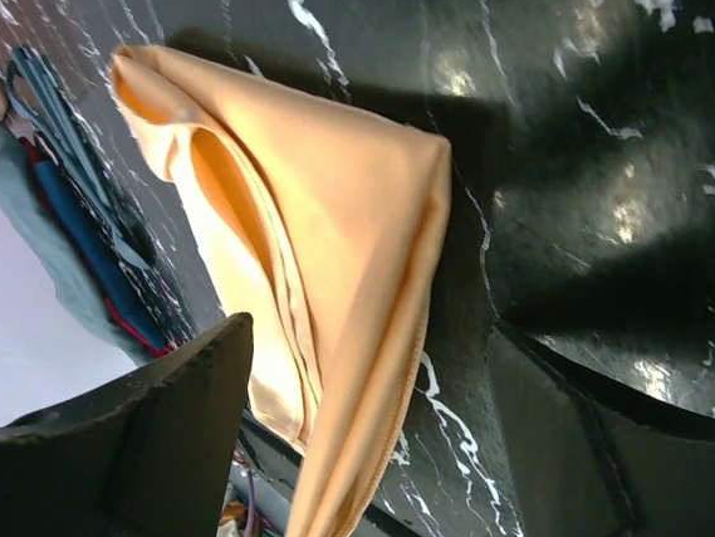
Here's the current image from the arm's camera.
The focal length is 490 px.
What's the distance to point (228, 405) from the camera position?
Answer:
Looking through the camera, point (228, 405) is about 126 millimeters away.
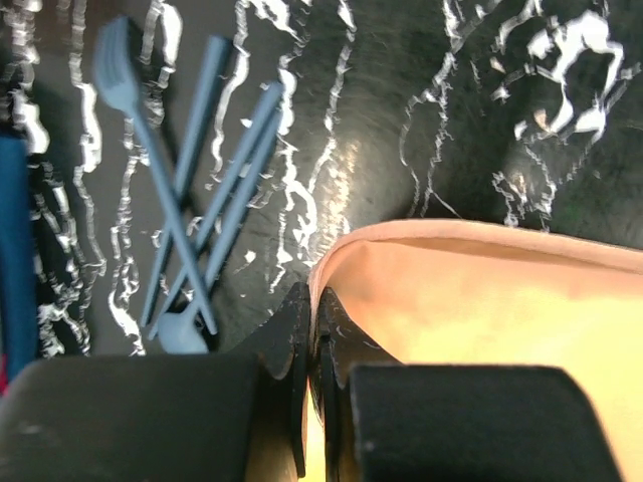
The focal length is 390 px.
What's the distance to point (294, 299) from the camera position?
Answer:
Looking through the camera, point (294, 299) is about 124 millimeters away.
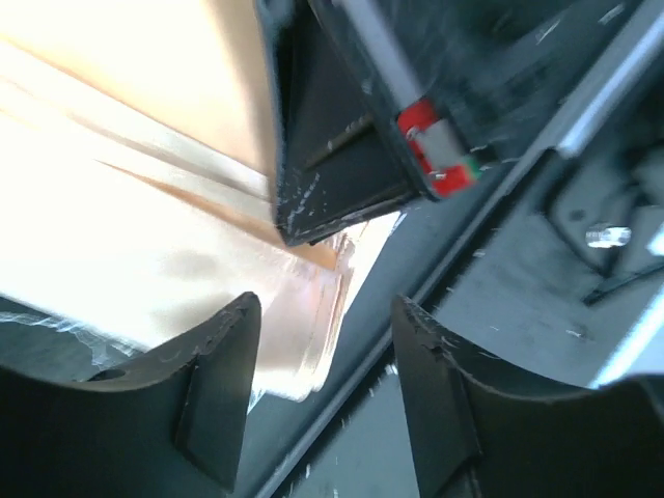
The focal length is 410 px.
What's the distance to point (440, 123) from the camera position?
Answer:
Looking through the camera, point (440, 123) is about 79 millimeters away.
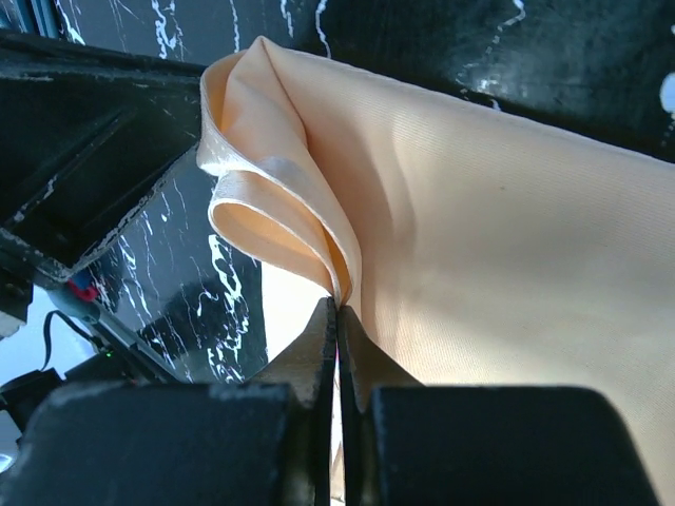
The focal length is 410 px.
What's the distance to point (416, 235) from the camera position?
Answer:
Looking through the camera, point (416, 235) is about 134 millimeters away.
